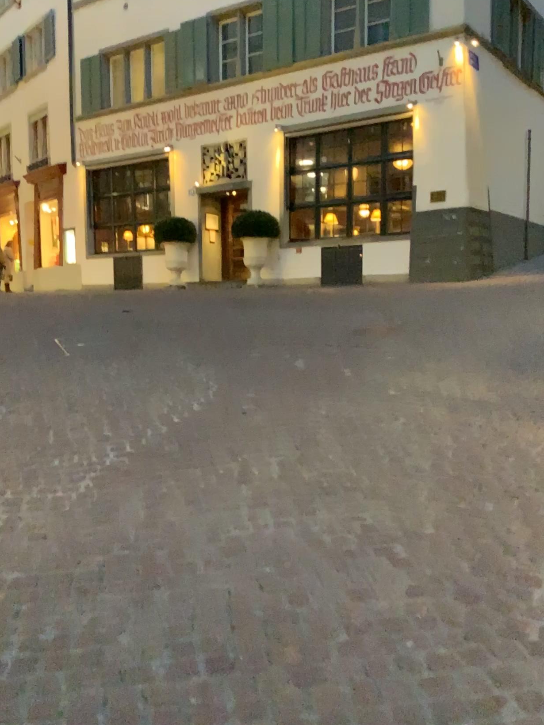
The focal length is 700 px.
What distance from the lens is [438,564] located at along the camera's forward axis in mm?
2625

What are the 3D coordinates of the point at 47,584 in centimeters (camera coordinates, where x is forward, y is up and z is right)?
(255, -80, -81)

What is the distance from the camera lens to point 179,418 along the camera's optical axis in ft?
15.1

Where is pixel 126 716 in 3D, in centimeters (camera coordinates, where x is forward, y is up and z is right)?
(186, -93, -38)

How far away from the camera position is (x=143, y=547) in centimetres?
283

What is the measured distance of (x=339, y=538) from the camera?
2.87 m

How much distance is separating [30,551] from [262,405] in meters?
2.27

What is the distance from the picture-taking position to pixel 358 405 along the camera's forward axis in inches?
188

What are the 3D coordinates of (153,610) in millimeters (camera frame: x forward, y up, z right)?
(2364, -832, -397)

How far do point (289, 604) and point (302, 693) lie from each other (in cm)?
46

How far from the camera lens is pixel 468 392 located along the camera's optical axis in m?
4.92

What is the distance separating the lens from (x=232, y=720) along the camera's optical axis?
1.84 meters

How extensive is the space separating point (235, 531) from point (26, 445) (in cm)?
174

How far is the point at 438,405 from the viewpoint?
15.3 feet

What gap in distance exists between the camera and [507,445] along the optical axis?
388 cm

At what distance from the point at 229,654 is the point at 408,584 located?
72 cm
